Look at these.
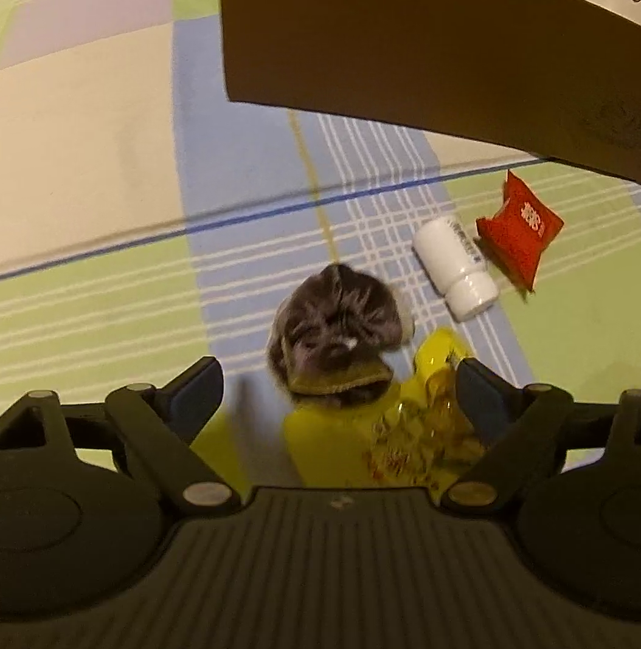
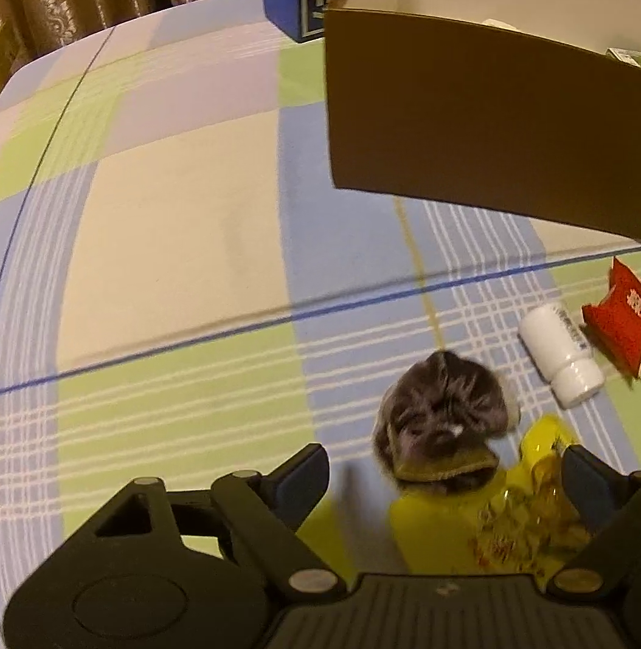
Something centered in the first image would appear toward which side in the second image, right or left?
Right

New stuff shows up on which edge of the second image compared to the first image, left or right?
Left

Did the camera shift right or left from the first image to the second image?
Left

